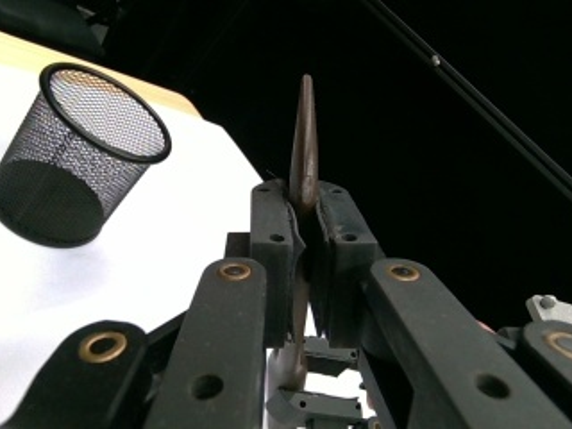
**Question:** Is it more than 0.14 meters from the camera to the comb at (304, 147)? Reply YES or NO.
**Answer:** NO

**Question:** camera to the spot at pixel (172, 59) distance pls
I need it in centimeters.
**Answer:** 142.8 centimeters, roughly.

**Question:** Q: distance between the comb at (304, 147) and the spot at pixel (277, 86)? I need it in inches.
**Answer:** The distance is about 52.6 inches.

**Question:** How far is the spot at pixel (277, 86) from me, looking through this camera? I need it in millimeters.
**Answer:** Maybe 1364 millimeters.

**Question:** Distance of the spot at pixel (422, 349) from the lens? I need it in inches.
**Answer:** Roughly 2.2 inches.

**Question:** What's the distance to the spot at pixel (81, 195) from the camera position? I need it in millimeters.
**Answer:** 246 millimeters, roughly.

